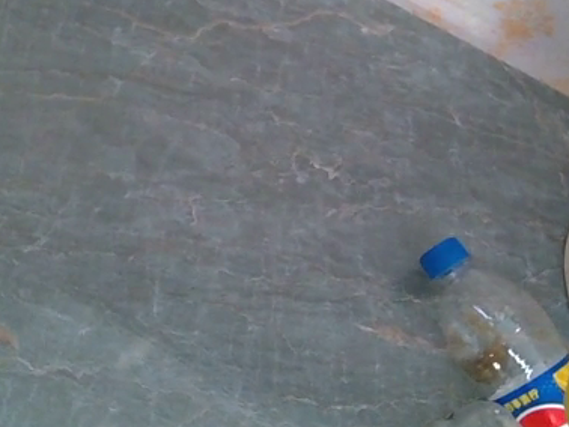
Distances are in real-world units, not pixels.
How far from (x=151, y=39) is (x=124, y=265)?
19.3cm

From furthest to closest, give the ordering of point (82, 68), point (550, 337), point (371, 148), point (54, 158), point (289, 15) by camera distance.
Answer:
1. point (289, 15)
2. point (371, 148)
3. point (82, 68)
4. point (54, 158)
5. point (550, 337)

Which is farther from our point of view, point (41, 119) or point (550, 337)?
point (41, 119)

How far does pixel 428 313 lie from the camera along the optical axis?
0.41m

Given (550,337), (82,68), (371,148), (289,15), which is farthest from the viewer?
(289,15)

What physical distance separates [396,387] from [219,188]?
0.17 meters

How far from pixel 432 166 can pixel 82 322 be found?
288 mm

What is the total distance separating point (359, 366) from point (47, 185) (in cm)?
23.2

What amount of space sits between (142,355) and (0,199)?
135 millimetres

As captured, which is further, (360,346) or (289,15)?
(289,15)

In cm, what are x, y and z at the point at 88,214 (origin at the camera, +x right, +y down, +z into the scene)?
(-12.7, 0.0, 38.2)

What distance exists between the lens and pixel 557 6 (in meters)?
0.52

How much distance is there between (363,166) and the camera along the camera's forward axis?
458mm

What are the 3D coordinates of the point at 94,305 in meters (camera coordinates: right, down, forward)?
(-0.114, 0.055, 0.357)

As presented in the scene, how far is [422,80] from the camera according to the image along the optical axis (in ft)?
1.71

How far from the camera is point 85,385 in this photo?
33.6cm

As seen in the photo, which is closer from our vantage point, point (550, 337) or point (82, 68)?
point (550, 337)

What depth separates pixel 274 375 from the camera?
36.8cm

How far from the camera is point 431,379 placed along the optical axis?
0.39 metres

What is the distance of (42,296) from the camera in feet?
1.15

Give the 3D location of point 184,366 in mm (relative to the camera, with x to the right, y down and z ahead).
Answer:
(-59, 89, 356)

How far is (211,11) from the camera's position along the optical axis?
0.49m

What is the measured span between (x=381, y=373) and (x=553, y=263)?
175 mm
